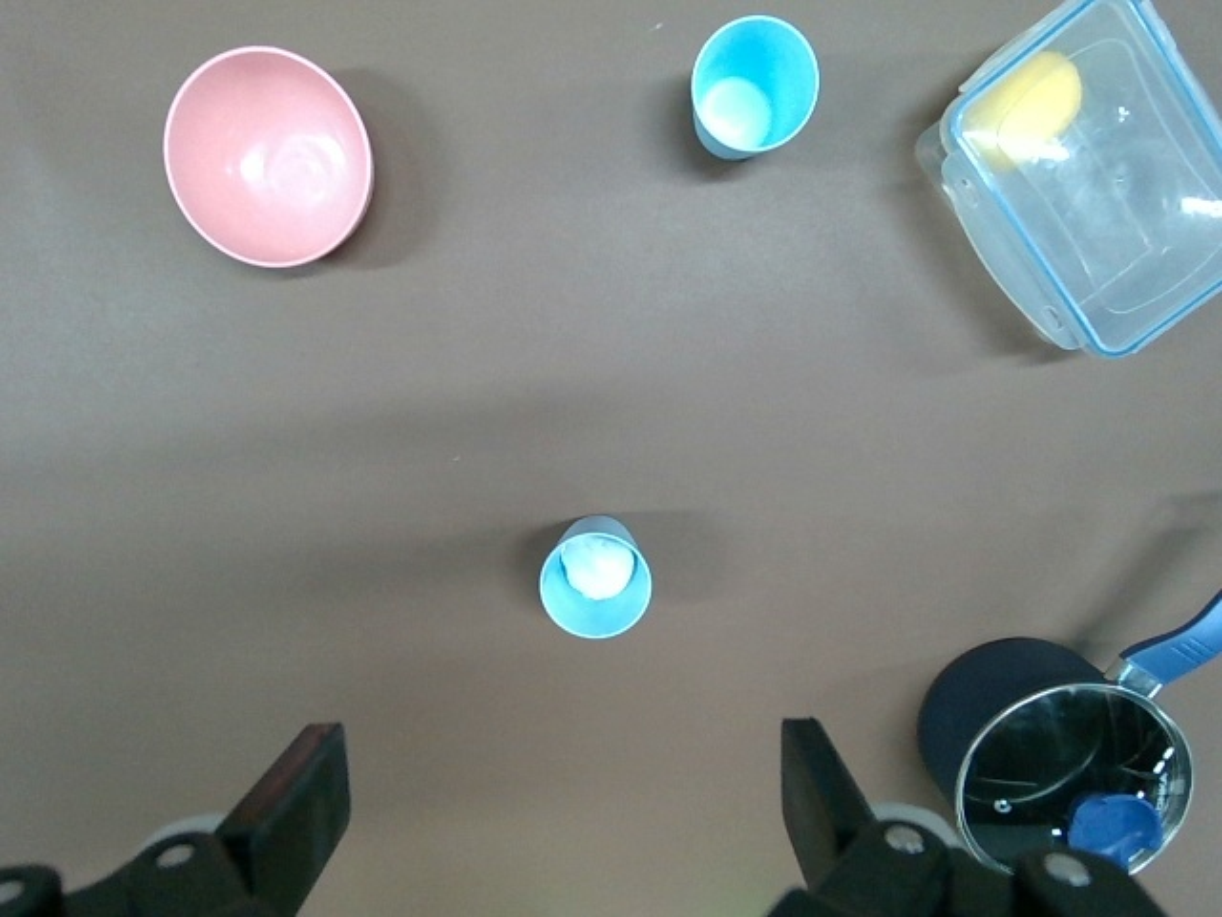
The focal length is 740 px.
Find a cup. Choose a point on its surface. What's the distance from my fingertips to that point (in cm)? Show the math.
Where the fingertips would meet: pixel (567, 730), depth ≈ 16.4 cm
Cup: pixel (757, 67), depth ≈ 50.6 cm
Ahead = object depth - fingertip depth = 50.6 - 16.4 = 34.2 cm
Right of the fingertips ≈ 10.8 cm
Down from the fingertips ≈ -33.1 cm
Distance = √(ahead² + right² + down²) = √(34.2² + 10.8² + (-33.1)²) = 48.8 cm
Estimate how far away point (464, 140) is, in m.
0.53
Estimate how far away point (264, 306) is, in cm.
55.5
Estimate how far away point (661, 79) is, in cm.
52.3
